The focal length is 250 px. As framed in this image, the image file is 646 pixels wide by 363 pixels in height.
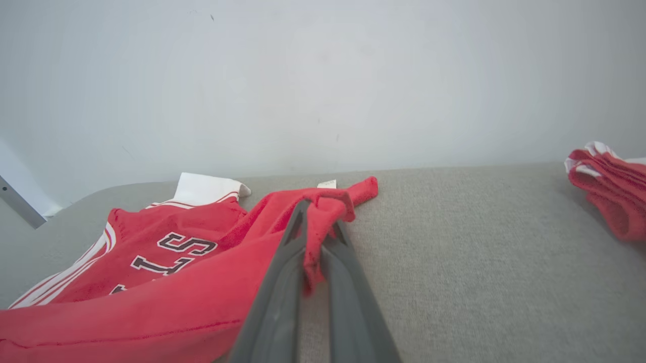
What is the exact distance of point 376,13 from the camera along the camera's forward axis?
36.9 cm

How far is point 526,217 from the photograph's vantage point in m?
0.236

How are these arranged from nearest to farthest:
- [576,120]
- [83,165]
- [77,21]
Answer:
[576,120]
[77,21]
[83,165]

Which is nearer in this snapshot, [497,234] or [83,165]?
[497,234]

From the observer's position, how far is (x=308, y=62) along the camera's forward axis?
429 mm

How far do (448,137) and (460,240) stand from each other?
0.292 metres

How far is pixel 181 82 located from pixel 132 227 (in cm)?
33.7

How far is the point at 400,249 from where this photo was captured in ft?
0.749

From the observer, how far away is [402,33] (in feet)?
1.234

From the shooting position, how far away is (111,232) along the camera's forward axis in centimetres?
31.9

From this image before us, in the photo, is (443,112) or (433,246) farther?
(443,112)

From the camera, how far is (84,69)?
0.533 metres

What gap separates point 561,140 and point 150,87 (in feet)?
2.649

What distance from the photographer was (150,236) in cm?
28.0

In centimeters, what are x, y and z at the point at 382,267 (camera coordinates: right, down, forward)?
(5.1, 5.9, 21.5)

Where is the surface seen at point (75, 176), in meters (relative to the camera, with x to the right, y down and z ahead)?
(-0.806, -0.076, 0.770)

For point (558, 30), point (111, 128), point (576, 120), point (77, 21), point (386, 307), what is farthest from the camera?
point (111, 128)

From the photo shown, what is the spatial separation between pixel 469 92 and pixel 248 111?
40.9 centimetres

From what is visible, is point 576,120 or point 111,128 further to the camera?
point 111,128

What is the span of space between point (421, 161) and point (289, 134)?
0.274m

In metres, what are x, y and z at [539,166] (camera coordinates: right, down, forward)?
(0.276, -0.043, 0.309)

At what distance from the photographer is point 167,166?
642 mm

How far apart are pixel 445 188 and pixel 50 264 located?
528mm
